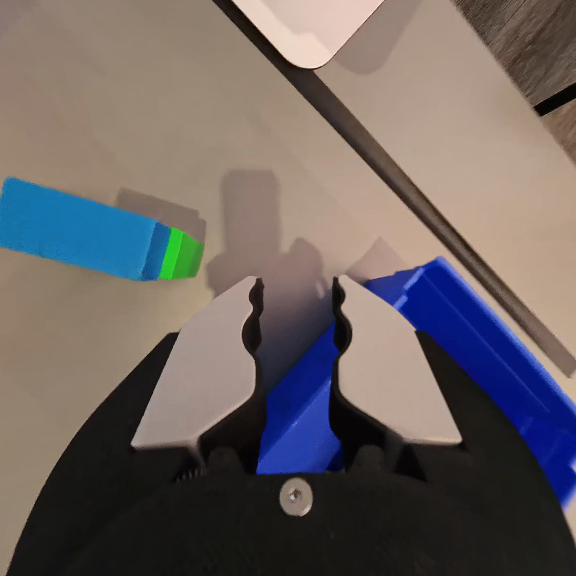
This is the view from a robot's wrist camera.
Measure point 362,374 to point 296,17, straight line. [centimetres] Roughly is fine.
roughly 32 cm
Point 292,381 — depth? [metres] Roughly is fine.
Roughly 0.24 m from the viewpoint.
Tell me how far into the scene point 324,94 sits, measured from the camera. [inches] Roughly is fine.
I'd estimate 11 in.
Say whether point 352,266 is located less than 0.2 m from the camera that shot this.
No
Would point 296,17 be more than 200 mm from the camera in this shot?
Yes
